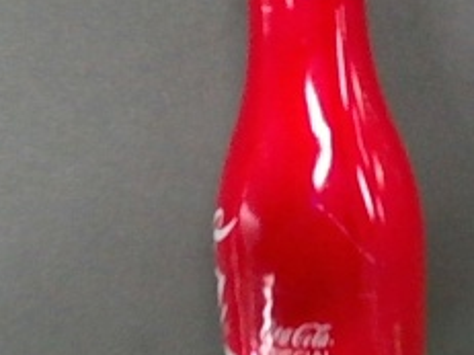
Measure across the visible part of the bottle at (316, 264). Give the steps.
True size ≈ 4.7 cm
Endpoints: (217, 267), (426, 262)
Size in the image = √((426 − 217)² + (267 − 262)²) = 209 px
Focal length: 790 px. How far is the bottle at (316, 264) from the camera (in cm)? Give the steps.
Distance = focal length × true size ÷ size in the image = 790 × 4.7 ÷ 209 = 17.8 cm
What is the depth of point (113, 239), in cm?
22.4
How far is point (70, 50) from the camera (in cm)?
21.4
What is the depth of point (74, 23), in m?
0.21
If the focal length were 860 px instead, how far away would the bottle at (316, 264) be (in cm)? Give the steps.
Distance = focal length × true size ÷ size in the image = 860 × 4.7 ÷ 209 = 19.3 cm
